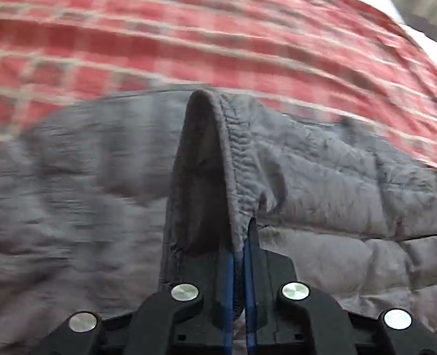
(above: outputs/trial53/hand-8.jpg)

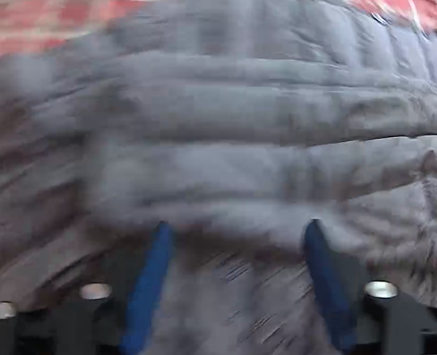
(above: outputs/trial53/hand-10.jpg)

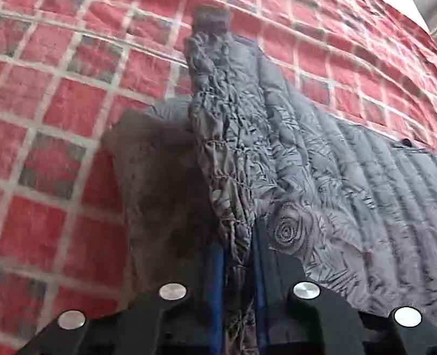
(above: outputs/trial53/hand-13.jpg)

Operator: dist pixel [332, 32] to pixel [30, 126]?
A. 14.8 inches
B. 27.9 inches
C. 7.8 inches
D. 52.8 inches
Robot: A.
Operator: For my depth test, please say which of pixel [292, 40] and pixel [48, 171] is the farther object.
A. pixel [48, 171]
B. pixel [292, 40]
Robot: B.
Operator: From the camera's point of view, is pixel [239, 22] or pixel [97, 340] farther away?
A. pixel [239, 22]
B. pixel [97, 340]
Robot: A.
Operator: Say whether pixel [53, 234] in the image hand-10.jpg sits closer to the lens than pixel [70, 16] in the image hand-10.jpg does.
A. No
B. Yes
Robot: B.
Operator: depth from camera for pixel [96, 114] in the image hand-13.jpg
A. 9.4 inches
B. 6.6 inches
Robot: A.
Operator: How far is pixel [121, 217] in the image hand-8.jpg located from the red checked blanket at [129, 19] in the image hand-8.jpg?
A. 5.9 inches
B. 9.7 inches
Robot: B.
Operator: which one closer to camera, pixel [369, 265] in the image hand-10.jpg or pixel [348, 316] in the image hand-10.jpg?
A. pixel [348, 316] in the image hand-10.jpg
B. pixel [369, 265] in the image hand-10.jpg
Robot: A.
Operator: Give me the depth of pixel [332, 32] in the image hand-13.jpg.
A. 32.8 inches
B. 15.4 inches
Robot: B.
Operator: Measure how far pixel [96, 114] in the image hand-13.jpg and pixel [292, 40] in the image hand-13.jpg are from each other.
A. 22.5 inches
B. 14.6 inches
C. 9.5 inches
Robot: C.
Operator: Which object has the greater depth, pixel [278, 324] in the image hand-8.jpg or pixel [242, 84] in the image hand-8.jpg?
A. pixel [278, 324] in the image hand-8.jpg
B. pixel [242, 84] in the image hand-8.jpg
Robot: B.
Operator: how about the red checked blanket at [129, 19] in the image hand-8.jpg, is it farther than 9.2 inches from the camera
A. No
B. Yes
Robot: B.
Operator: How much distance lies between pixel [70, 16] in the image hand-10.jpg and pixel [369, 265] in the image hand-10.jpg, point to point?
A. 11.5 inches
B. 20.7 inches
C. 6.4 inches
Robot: A.
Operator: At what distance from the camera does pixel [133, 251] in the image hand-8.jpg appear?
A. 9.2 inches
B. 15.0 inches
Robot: A.
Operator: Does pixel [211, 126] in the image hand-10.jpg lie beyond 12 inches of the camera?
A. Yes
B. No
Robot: B.
